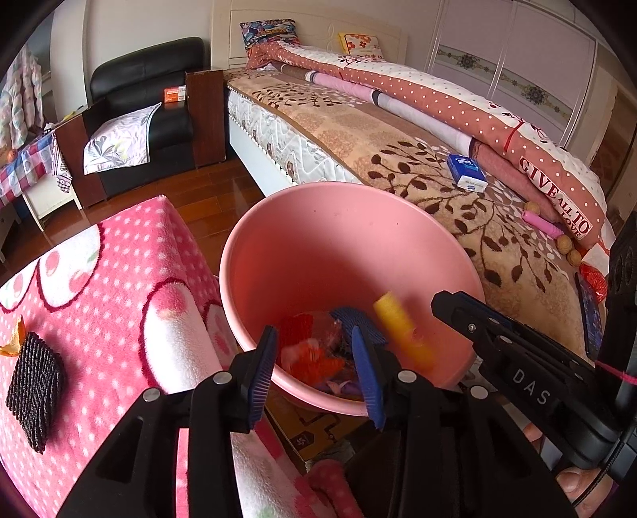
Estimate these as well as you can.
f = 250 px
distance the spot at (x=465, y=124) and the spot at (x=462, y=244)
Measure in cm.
29.2
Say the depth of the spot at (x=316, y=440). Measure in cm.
28.2
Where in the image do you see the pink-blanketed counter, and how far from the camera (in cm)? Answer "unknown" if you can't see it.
(x=119, y=286), 16.9 centimetres
